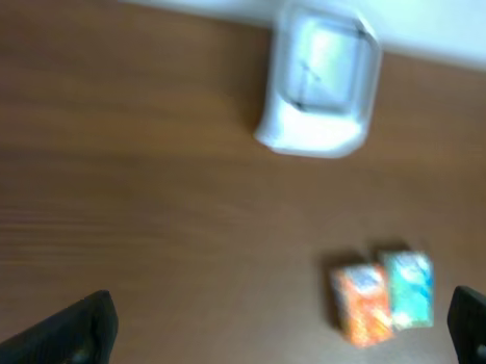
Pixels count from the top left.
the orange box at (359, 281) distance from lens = 352 millimetres
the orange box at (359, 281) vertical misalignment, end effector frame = 170 millimetres down
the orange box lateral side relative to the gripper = right
